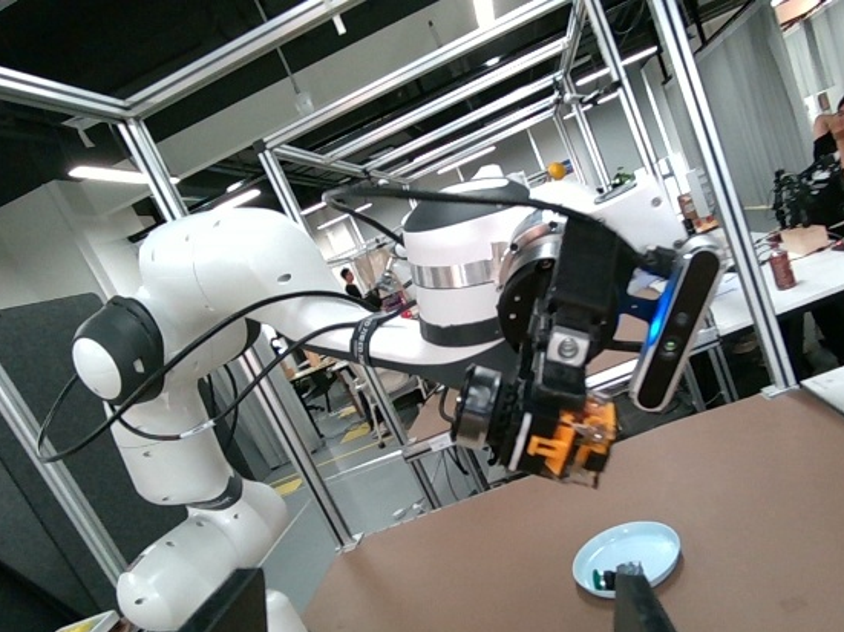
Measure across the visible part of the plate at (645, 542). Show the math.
Actual span: about 18.5 cm
Edges: (573, 573), (679, 543)
Span in the image = sqrt((679 - 573)^2 + (573 - 543)^2) = 110 px
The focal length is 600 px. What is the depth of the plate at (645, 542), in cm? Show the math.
Depth = focal length * actual span / span in the image = 600 * 18.5 / 110 = 100.9 cm
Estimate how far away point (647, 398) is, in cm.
39.2
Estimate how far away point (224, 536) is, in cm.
73.4
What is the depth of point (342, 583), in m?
1.358
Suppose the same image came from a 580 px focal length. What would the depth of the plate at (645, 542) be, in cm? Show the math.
Depth = focal length * actual span / span in the image = 580 * 18.5 / 110 = 97.5 cm
